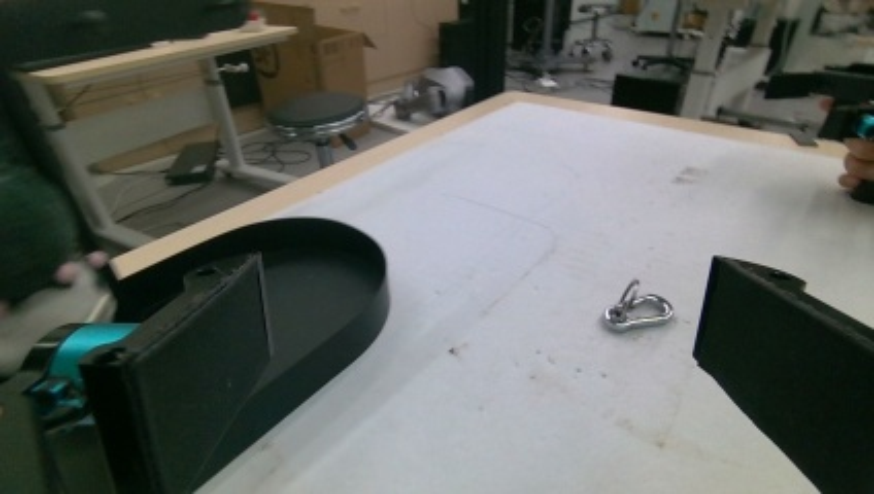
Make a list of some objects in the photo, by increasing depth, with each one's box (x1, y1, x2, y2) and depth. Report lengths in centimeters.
1. silver metal carabiner: [604, 280, 674, 333]; 28.6 cm
2. wooden desk: [113, 95, 874, 494]; 35.4 cm
3. black round stool: [266, 93, 367, 167]; 131.4 cm
4. wooden desk: [16, 27, 297, 247]; 150.3 cm
5. cardboard box: [254, 0, 373, 111]; 213.4 cm
6. office chair: [633, 0, 695, 72]; 340.1 cm
7. office chair: [571, 4, 612, 62]; 389.0 cm

